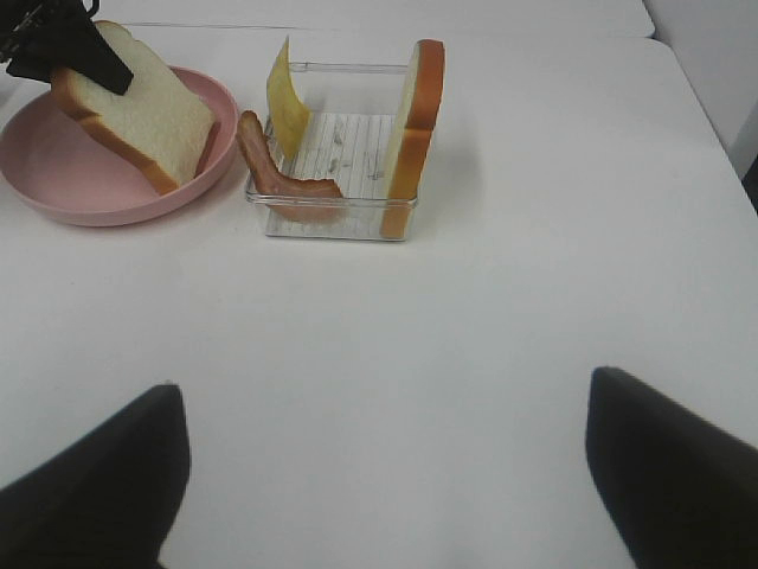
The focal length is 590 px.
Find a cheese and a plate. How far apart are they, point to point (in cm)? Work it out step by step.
Cheese: at (286, 96), depth ≈ 52.8 cm
Plate: at (71, 196), depth ≈ 50.6 cm
Difference across the image ≈ 20.0 cm
Depth difference = 52.8 - 50.6 = 2.2 cm
Distance = √(difference across the image² + depth difference²) = √(20.0² + 2.2²) = 20.1 cm
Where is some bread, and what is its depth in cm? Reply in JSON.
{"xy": [415, 119], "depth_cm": 38.9}
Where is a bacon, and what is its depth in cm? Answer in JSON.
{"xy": [270, 181], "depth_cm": 45.2}
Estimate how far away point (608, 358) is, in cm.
40.4
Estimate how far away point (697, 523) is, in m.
0.085
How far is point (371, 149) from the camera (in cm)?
55.2
